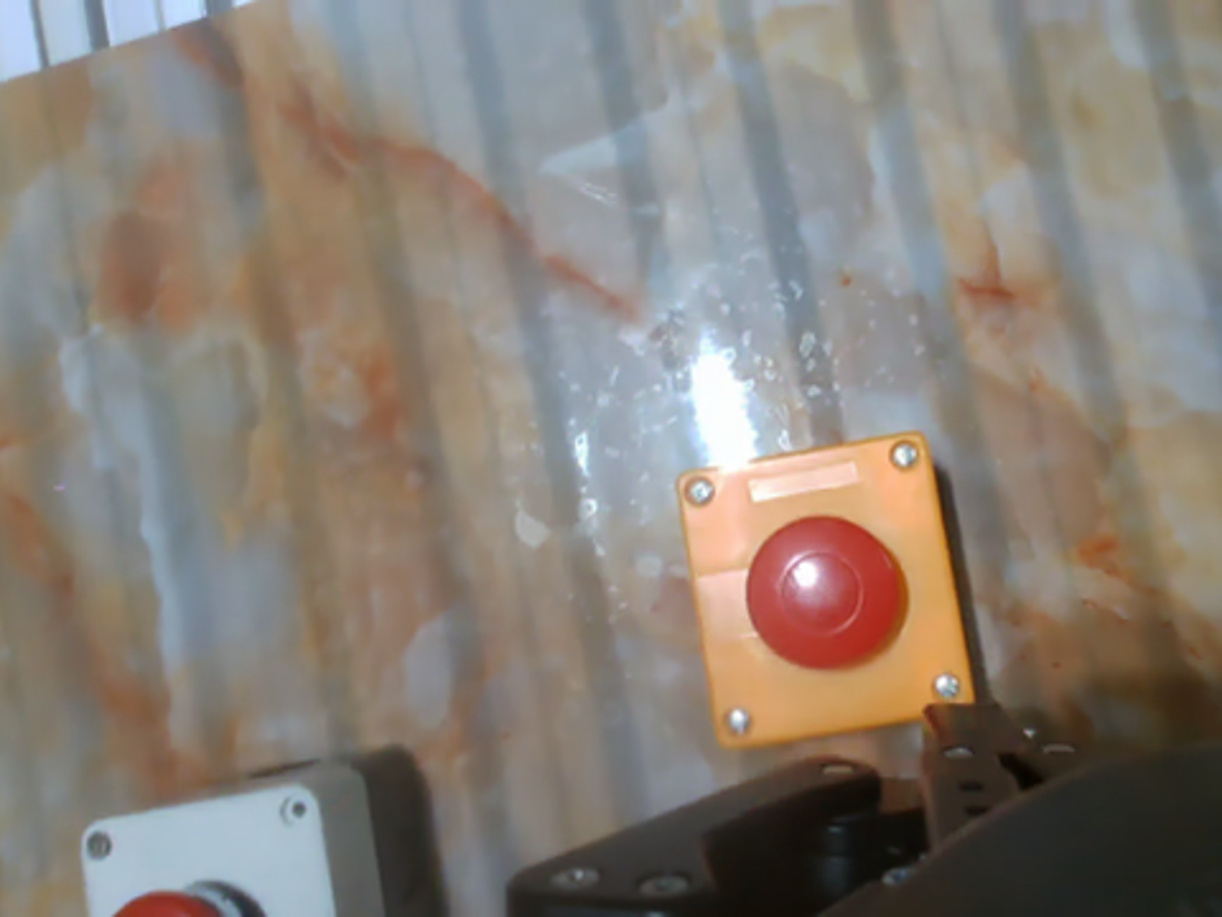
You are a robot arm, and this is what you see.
straight-line distance the orange box at (826, 594) to the grey-white box at (235, 854) ... 181 millimeters
gripper opening for the orange box at (826, 594) ... 70 millimeters
